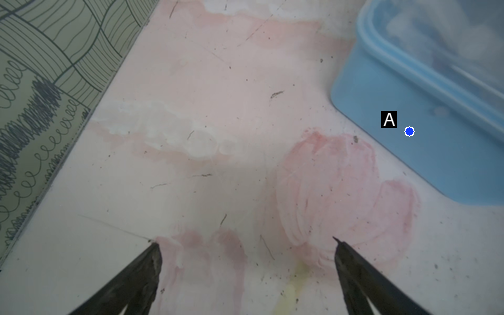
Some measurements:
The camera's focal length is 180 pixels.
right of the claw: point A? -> Yes
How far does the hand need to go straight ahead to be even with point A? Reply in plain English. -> The gripper's remaining advance to be level with point A is 54 mm.
